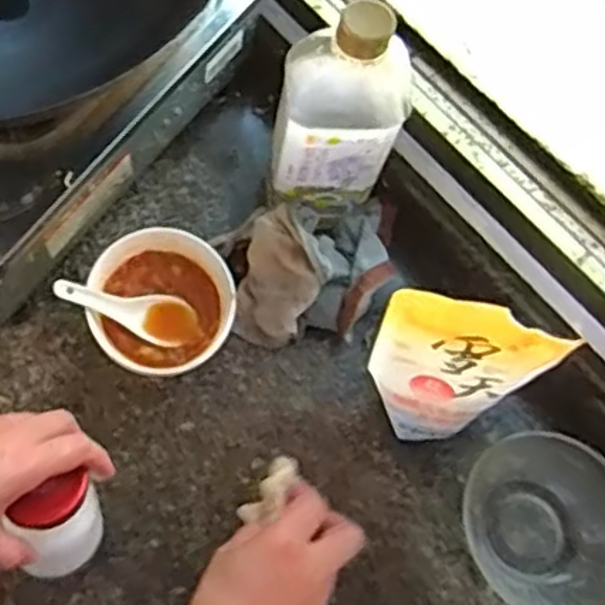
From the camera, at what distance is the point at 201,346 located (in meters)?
0.643

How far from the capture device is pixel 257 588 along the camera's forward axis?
20.92 inches

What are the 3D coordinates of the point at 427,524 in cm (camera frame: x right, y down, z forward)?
(8.8, 16.2, 66.1)

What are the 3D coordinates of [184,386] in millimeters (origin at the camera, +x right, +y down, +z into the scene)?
(-96, 66, 662)

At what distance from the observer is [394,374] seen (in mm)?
595

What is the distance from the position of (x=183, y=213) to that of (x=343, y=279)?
0.514 feet

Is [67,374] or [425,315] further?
[67,374]

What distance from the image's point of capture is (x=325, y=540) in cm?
57.1

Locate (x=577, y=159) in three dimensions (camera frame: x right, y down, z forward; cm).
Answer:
(19.3, -10.5, 60.6)

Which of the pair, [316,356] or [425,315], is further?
[316,356]

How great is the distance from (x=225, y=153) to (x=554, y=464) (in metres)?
0.370

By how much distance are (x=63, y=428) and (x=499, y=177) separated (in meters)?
0.366

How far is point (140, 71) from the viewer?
23.86 inches

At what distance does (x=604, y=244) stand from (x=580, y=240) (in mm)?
16

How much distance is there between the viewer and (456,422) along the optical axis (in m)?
0.636

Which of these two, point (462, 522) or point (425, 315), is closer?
point (425, 315)

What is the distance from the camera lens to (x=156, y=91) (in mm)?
604

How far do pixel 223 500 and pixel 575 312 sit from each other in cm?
30.0

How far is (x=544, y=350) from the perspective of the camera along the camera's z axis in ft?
1.767

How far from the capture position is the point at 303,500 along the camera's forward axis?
581 mm

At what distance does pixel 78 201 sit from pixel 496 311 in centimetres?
30.7
